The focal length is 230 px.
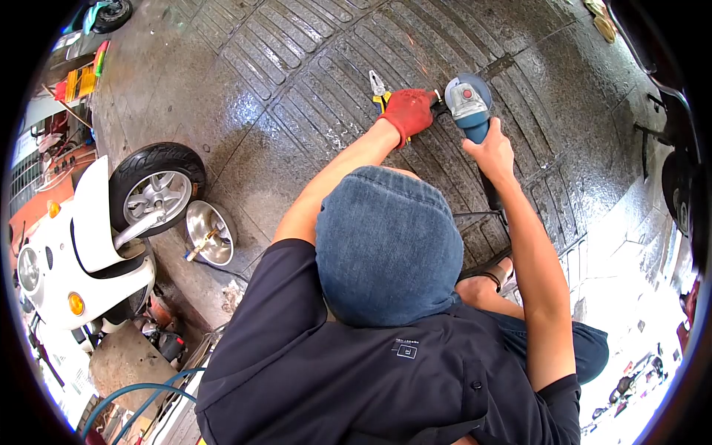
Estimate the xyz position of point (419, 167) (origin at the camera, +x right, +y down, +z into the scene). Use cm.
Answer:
(14.7, -13.1, 53.1)

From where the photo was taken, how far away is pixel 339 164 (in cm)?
33.4

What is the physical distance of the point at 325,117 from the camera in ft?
1.720

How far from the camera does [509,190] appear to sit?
310 millimetres

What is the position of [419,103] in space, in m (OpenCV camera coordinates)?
(0.111, -0.216, 0.367)

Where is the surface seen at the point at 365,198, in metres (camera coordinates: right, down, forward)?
(0.004, -0.016, 0.161)

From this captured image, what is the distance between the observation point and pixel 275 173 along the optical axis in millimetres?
617

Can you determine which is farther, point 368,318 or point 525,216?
point 525,216

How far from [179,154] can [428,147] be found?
2.197ft

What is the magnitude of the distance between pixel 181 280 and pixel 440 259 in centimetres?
129.7

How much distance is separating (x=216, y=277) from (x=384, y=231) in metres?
1.044

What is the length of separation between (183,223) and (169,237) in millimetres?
188

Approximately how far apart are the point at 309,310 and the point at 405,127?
0.322m

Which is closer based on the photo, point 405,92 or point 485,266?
point 405,92

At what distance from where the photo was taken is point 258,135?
576mm

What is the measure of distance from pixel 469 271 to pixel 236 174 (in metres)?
0.777

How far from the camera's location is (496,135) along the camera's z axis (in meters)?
0.341

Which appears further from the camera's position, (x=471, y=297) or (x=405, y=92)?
(x=471, y=297)

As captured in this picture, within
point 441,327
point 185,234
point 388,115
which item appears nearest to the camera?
point 441,327

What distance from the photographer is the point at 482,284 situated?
1.720 feet

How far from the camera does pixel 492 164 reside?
337mm

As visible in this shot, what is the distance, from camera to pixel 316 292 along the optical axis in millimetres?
235

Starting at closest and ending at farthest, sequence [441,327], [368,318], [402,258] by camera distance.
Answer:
[402,258] → [368,318] → [441,327]
